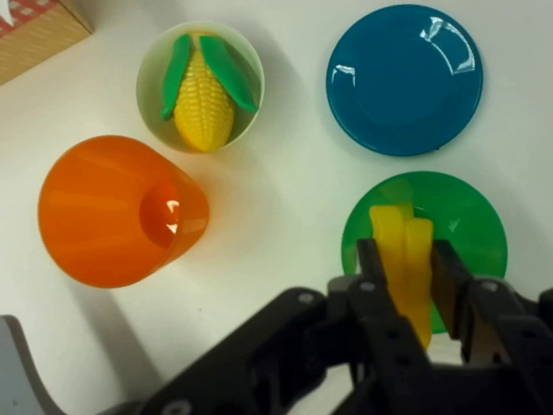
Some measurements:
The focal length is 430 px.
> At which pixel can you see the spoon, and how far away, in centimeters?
I can't find the spoon in this picture.
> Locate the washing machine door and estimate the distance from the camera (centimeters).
I'd need a view that shows the washing machine door, and this one doesn't.
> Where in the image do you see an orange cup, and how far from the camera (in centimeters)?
<102, 200>, 26 centimeters
